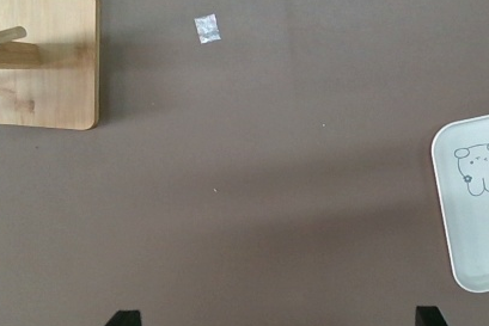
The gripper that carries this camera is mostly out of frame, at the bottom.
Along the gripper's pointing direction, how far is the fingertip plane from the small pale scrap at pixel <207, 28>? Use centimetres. about 39 centimetres
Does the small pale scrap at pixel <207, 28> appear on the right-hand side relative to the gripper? no
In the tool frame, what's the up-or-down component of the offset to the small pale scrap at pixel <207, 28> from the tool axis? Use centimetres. up 16 centimetres
